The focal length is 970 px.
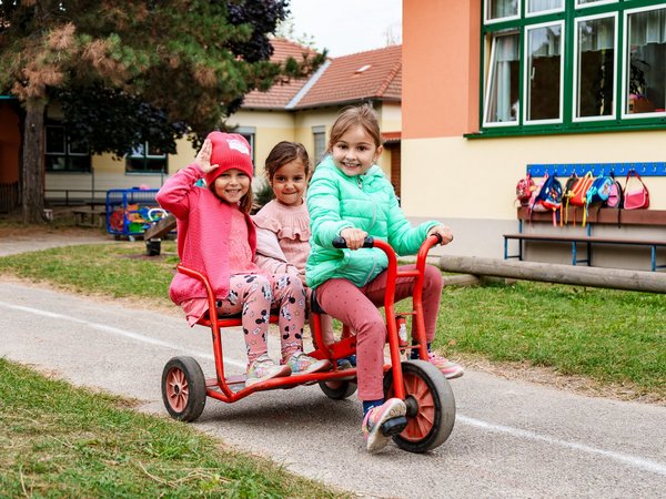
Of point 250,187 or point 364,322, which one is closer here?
point 364,322

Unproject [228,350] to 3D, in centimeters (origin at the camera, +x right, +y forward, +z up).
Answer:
(-84, 775, -81)

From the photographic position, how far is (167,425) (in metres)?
5.05

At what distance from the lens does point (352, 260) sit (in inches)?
199

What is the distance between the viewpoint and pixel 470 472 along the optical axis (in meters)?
4.45

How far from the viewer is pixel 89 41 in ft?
62.3

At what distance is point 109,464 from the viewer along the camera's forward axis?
4066 millimetres

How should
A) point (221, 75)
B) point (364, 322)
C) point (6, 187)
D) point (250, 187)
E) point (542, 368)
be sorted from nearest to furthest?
point (364, 322), point (250, 187), point (542, 368), point (221, 75), point (6, 187)

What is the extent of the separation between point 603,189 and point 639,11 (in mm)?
2513

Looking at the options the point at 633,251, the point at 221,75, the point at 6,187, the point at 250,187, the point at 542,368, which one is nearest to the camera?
the point at 250,187

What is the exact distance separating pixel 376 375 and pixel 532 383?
2172 mm

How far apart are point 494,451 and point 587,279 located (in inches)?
212

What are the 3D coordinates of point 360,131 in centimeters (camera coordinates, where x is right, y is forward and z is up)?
(14, 511, 62)

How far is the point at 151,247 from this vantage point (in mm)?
16344

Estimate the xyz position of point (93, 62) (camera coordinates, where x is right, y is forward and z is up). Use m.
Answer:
(-4.67, 18.89, 3.65)

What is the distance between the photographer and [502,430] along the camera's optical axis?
5.26 metres

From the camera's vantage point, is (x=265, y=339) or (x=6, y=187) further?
(x=6, y=187)

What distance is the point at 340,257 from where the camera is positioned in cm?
506

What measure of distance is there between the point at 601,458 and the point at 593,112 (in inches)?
390

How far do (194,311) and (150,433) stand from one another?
86cm

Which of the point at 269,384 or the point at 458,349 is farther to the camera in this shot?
the point at 458,349

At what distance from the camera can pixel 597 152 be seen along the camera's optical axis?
1346 centimetres

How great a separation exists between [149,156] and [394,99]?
985 cm
